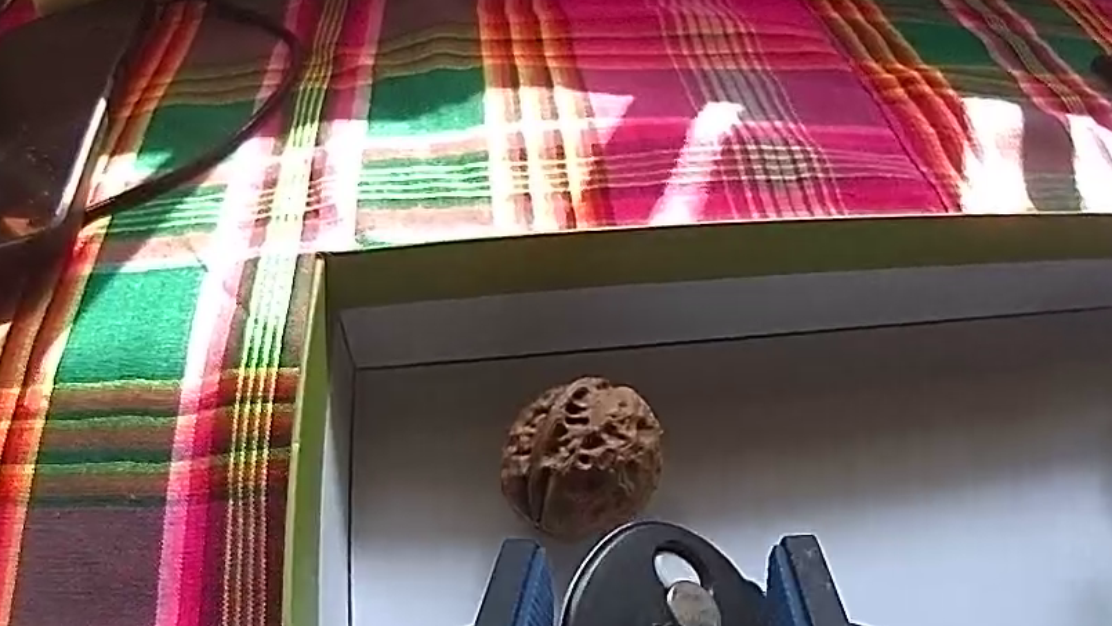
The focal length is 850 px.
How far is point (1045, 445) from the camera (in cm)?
18.0
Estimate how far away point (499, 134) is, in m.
0.23
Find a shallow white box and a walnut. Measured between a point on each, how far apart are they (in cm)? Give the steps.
Shallow white box: pixel (898, 389), depth ≈ 18.6 cm
Walnut: pixel (583, 452), depth ≈ 14.2 cm
Gap across the image ≈ 6.7 cm
Depth gap = 18.6 - 14.2 = 4.4 cm
Distance = sqrt(gap across the image^2 + depth gap^2) = sqrt(6.7^2 + 4.4^2) = 8.0 cm
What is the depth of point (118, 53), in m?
0.24
